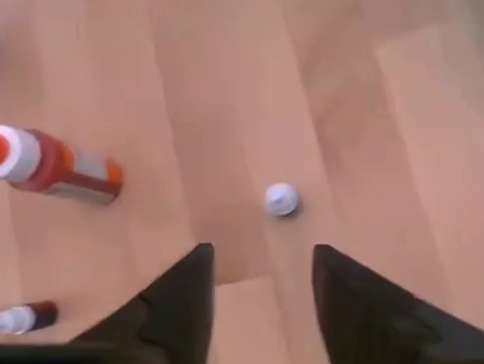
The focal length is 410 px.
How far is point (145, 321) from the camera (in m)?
0.07
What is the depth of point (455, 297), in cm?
22.5
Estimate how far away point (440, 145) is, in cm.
23.6
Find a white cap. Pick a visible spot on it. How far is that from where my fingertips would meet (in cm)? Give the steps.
Where the fingertips would meet: at (262, 275), depth: about 10.9 cm
White cap: at (282, 193), depth: about 21.8 cm
Forward = object depth - fingertip depth = 21.8 - 10.9 = 10.9 cm
Right of the fingertips: about 2.1 cm
Down from the fingertips: about -2.5 cm
Distance = sqrt(forward^2 + right^2 + down^2) = sqrt(10.9^2 + 2.1^2 + (-2.5)^2) = 11.4 cm
